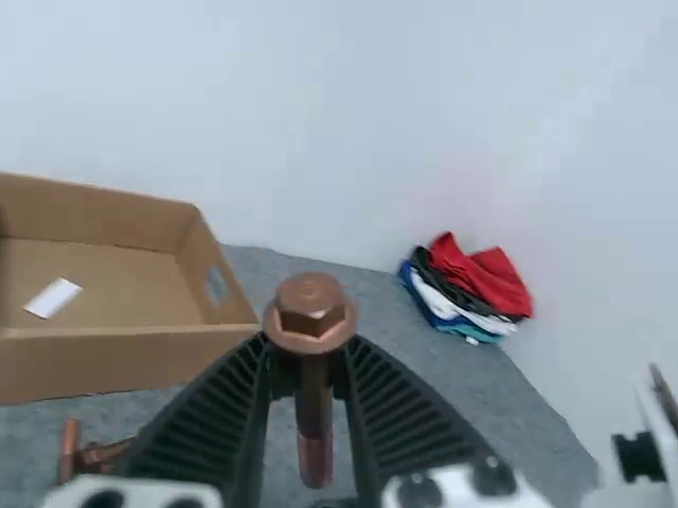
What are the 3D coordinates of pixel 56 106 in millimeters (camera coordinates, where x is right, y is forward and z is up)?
(-264, 451, 139)

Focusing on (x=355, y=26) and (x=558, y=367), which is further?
(x=558, y=367)

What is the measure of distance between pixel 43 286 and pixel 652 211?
72.1 centimetres

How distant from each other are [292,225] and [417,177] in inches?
7.75

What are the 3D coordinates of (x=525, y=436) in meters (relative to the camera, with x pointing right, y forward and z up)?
(0.244, 0.620, -0.236)

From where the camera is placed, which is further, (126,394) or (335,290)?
(126,394)

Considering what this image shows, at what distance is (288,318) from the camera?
0.354ft

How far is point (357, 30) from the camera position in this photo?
52.4cm

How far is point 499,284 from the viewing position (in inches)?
30.44

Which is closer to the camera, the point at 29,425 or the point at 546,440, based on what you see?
the point at 29,425

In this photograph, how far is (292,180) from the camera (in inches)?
24.07

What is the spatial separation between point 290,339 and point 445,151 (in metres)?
0.625

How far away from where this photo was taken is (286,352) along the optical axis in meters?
0.110

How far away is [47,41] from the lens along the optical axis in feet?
1.364

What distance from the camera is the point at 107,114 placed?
47.4 centimetres

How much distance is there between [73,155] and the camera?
484 mm

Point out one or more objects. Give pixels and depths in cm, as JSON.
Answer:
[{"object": "bolt", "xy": [309, 319], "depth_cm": 10.5}]

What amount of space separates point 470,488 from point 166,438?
0.052 meters
